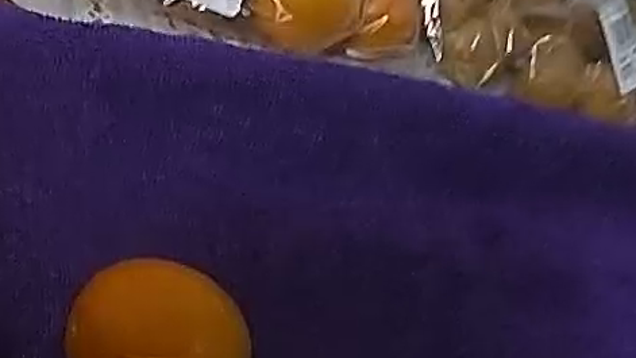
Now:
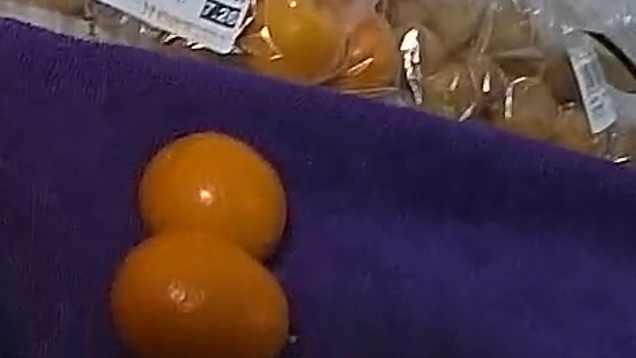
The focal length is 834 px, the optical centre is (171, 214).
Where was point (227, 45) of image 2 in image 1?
[234, 6]
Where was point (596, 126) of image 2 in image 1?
[624, 86]
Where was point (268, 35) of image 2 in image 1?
out of view
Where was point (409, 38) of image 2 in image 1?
out of view
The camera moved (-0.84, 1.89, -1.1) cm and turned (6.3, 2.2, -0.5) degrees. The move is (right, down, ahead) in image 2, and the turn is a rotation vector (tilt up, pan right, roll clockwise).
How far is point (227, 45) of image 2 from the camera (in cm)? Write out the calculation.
Match in image 1: (234, 6)
Lens distortion: small
With the camera's turn undone = (234, 6) rotated by (-6.3, -2.2, 0.5) degrees = (202, 102)
Parallax in y = 102 - 45 = 57 px
Pixels from centre = 102 - 214 = -112 px
Depth = (focal length × move down - pixels from centre × move ahead) / parallax = (834 × 1.89 - (-112) × (-1.1)) / 57 = (1576.26 - 123.2) / 57 = 1453.06 / 57 = 25.5 cm
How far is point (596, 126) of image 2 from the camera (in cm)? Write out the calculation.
Match in image 1: (624, 86)
Lens distortion: too large to triangulate
Depth ≈ 28.9 cm
